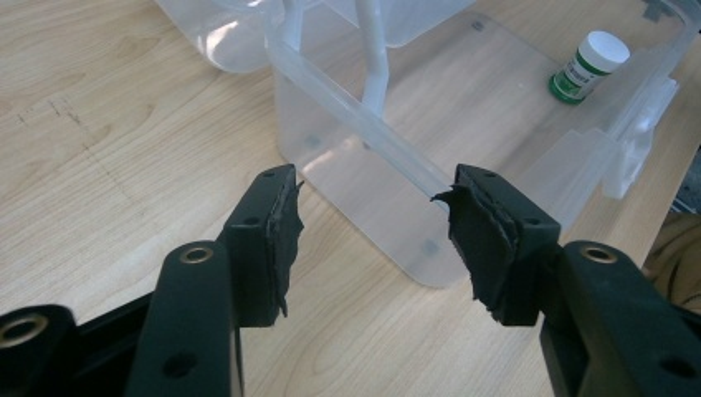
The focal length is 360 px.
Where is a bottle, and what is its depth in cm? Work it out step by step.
Location: (602, 53)
Edge pixels: (576, 56), (600, 80)
Size in pixels = √((600 - 576)² + (80 - 56)²) = 34 px
Actual size ≈ 3.1 cm
Distance from the camera = focal length · actual size / size in pixels = 360 · 3.1 / 34 = 32.8 cm
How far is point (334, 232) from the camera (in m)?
0.25
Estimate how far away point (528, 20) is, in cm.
41.8
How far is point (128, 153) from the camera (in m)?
0.25
